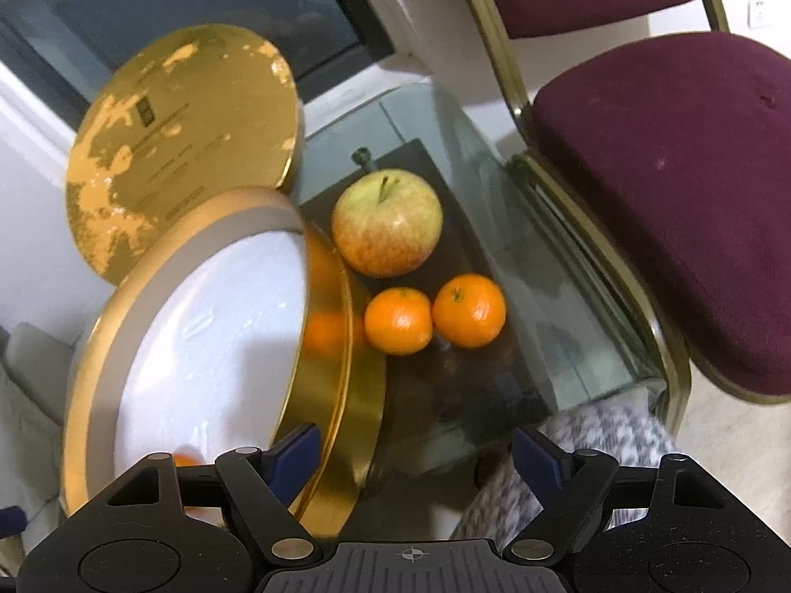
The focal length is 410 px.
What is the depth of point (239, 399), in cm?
30.3
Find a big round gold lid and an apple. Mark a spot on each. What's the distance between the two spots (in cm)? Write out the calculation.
Big round gold lid: at (201, 117), depth ~ 38.1 cm
Apple: at (388, 215), depth ~ 25.4 cm
Gap across the image ~ 30.8 cm
Depth gap = 38.1 - 25.4 = 12.7 cm
Total distance = sqrt(gap across the image**2 + depth gap**2) = sqrt(30.8**2 + 12.7**2) = 33.3 cm
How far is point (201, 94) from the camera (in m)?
0.38
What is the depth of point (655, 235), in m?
0.24
